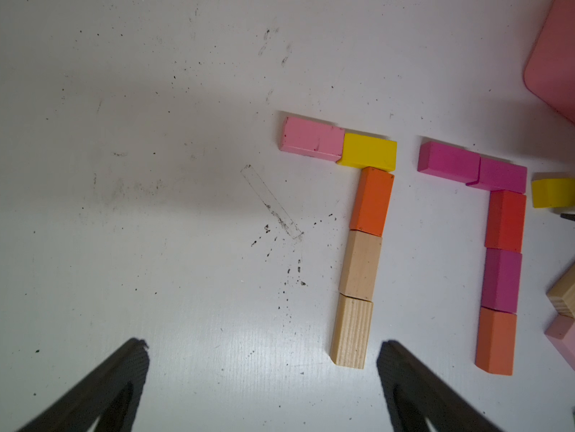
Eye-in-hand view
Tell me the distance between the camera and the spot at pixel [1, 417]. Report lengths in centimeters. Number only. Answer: 18.1
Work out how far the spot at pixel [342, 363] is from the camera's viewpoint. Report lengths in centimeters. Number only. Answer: 23.4
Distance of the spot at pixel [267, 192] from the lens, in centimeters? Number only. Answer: 23.7
